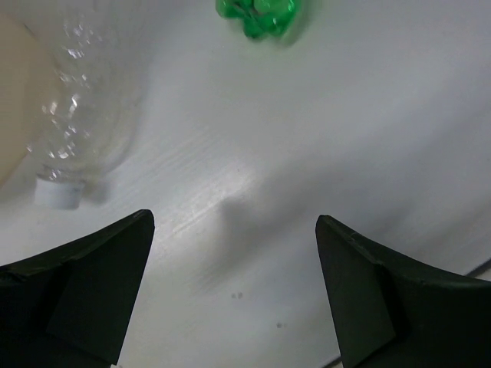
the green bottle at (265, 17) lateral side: right
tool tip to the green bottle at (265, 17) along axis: 14.2 cm
